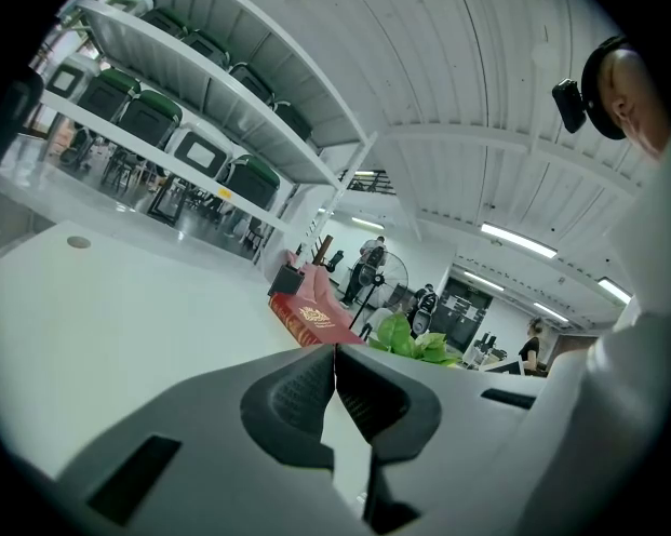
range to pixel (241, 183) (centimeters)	74
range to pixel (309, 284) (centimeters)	178
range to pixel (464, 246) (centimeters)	363
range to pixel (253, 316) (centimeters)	38
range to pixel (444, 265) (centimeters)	382
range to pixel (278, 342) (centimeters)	33
